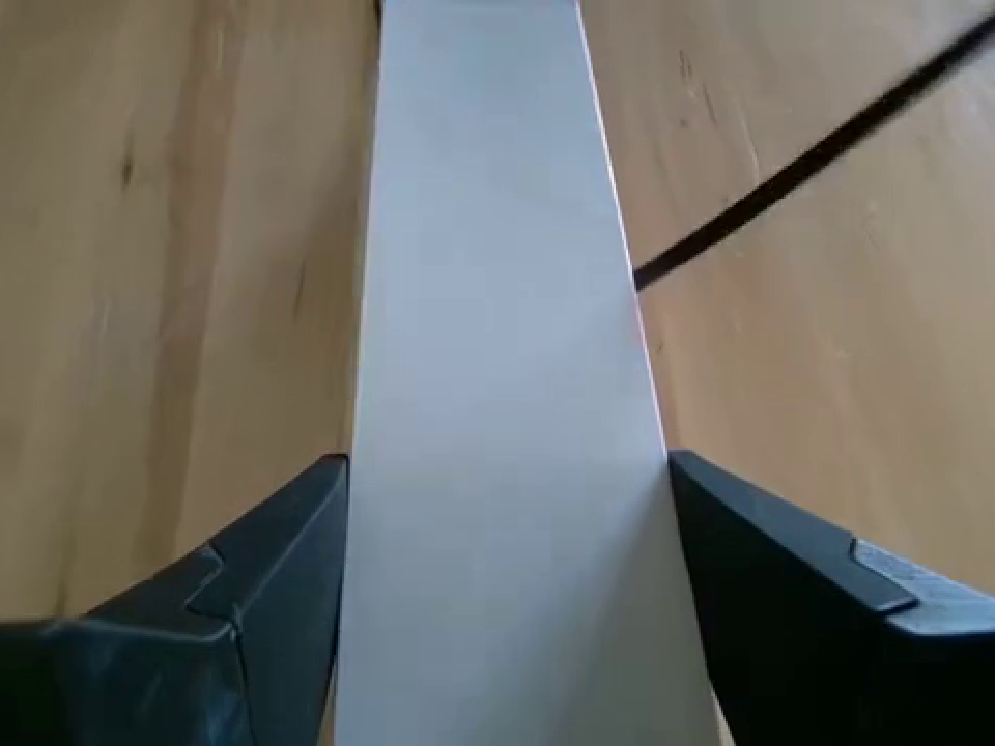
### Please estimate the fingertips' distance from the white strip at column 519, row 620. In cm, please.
2.6 centimetres from the fingertips.

